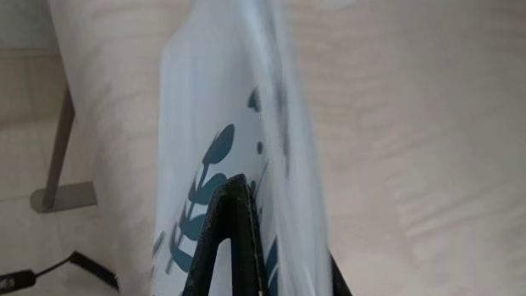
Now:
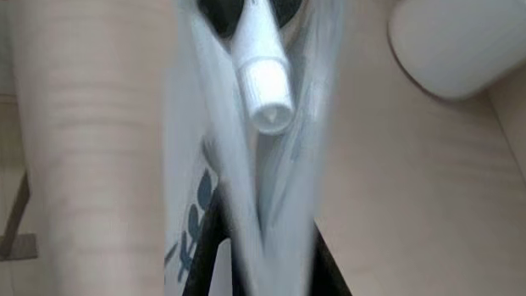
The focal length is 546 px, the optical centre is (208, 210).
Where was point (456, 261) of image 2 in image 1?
[518, 136]
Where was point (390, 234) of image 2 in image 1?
[446, 111]
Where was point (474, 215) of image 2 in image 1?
out of view
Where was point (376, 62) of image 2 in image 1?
out of view
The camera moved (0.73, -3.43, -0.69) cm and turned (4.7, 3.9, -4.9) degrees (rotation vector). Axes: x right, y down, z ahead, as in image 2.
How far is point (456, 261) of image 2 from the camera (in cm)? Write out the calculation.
In image 1: (518, 136)
Lens distortion: small
Without the rotation = (518, 136) rotated by (-4.7, -3.9, 4.9) degrees = (472, 207)
Parallax in y = 207 - 261 = -54 px
Pixels from centre = 207 - 210 = -3 px
Depth = (focal length * move down - pixels from centre * move ahead) / parallax = (546 * (-3.43) - (-3) * (-0.69)) / (-54) = (-1872.78 - 2.07) / (-54) = -1874.85 / (-54) = 34.7 cm
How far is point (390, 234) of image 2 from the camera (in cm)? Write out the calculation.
In image 1: (446, 111)
Lens distortion: small
Without the rotation = (446, 111) rotated by (-4.7, -3.9, 4.9) degrees = (406, 177)
Parallax in y = 177 - 234 = -57 px
Pixels from centre = 177 - 210 = -33 px
Depth = (focal length * move down - pixels from centre * move ahead) / parallax = (546 * (-3.43) - (-33) * (-0.69)) / (-57) = (-1872.78 - 22.77) / (-57) = -1895.55 / (-57) = 33.3 cm
